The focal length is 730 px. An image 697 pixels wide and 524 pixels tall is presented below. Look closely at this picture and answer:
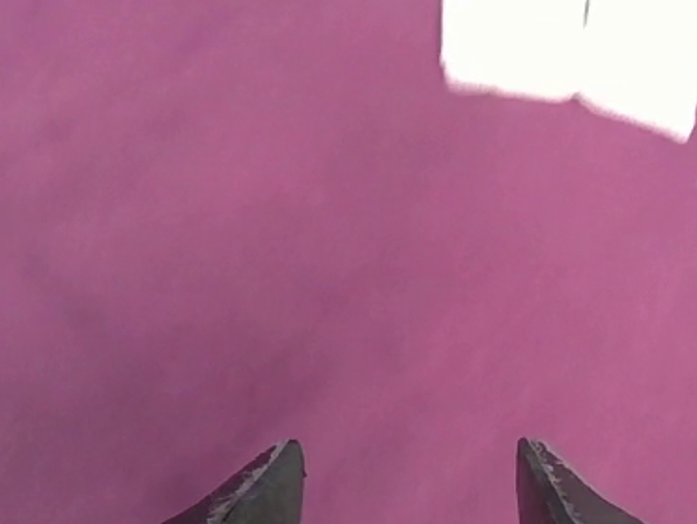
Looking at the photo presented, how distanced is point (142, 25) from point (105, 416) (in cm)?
10.1

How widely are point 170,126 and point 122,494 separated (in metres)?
0.10

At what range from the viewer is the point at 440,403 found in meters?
0.22

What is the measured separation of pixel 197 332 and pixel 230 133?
2.14 inches

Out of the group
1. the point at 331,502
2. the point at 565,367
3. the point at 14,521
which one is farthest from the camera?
the point at 565,367

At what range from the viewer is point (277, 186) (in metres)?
0.21

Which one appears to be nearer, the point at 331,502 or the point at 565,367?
the point at 331,502

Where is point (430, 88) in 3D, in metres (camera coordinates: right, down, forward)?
(0.025, -0.051, 0.221)

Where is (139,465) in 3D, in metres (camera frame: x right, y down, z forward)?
(-0.056, 0.055, 0.201)

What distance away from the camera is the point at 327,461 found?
0.21m

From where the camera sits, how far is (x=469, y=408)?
22.6 centimetres

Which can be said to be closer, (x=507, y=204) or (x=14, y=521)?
(x=14, y=521)

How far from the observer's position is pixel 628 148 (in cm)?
24.0

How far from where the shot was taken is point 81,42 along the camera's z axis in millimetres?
197

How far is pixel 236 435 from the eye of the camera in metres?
0.21

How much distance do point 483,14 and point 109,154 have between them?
0.374 feet

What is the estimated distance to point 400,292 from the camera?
22.0 cm

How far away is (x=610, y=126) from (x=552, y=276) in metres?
0.05

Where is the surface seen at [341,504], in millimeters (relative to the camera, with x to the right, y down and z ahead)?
(-2, 72, 215)

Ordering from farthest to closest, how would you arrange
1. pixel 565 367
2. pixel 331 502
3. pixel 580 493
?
pixel 565 367 → pixel 331 502 → pixel 580 493

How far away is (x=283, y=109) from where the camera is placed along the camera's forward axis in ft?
0.69

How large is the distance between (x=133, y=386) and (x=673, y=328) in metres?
0.18

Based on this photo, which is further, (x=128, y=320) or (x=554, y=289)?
(x=554, y=289)
